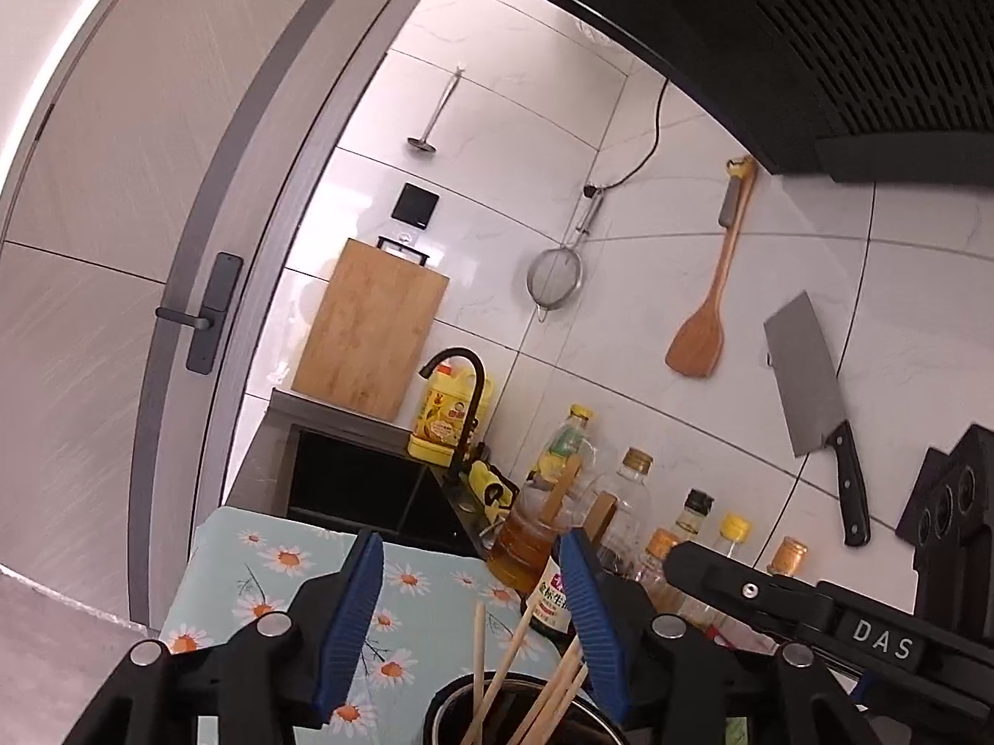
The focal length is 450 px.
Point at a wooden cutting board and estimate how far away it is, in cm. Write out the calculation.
Position in the image: (360, 362)
Opposite edges: (344, 406), (396, 256)
Size in the image = sqrt((396 - 344)^2 + (406 - 256)^2) = 159 px
Actual size: about 36.0 cm
Distance from the camera = focal length * actual size / size in the image = 450 * 36.0 / 159 = 101.9 cm
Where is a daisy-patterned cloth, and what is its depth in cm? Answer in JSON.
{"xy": [250, 563], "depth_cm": 43.9}
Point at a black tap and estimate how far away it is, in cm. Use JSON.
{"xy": [454, 351], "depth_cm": 87.1}
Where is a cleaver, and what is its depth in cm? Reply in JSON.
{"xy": [808, 384], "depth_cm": 40.0}
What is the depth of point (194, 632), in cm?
30.8
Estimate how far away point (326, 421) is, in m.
0.990
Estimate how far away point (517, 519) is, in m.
0.635
